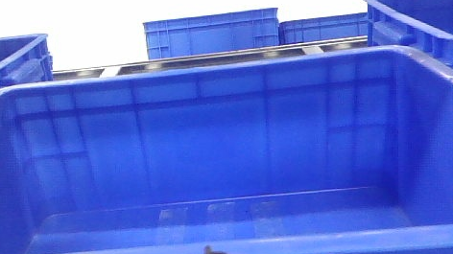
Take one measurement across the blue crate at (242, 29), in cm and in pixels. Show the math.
Real size ≈ 40.2 cm
Opposite edges: (145, 41), (277, 26)
Apparent size = √((277 - 145)² + (41 - 26)²) = 133 px
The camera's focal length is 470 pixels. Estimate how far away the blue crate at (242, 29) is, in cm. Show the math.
Depth = focal length · real size / apparent size = 470 · 40.2 / 133 = 142.1 cm
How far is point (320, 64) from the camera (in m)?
0.474
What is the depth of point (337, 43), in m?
1.089
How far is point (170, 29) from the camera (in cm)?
143.1
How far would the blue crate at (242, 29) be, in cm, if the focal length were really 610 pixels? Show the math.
Depth = focal length · real size / apparent size = 610 · 40.2 / 133 = 184.4 cm
